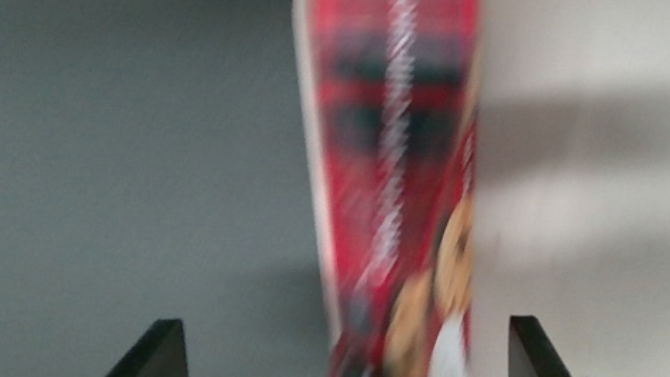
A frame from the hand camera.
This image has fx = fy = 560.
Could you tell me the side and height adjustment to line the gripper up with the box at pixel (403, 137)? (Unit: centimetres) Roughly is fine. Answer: 2 to the right, 6 up
